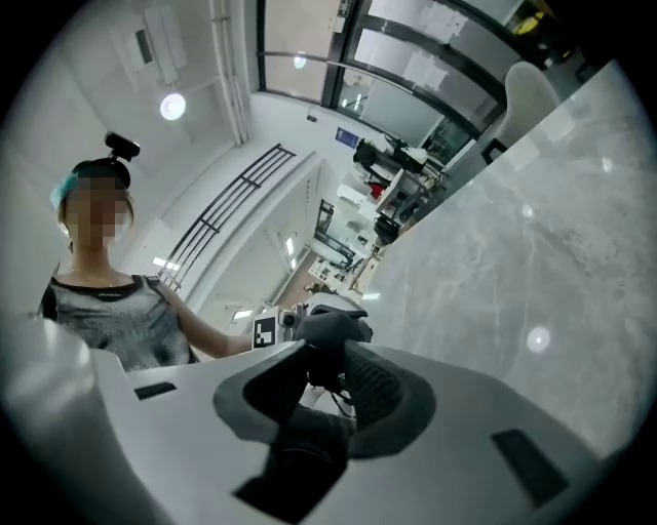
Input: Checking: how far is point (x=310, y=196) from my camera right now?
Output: 4.33 m
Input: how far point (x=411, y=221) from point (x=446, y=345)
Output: 2.15 m
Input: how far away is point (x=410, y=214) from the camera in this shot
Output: 2.66 m
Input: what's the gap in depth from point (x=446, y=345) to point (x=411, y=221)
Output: 1.77 m
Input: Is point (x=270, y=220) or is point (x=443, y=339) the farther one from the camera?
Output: point (x=270, y=220)
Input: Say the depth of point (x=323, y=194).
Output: 4.09 m
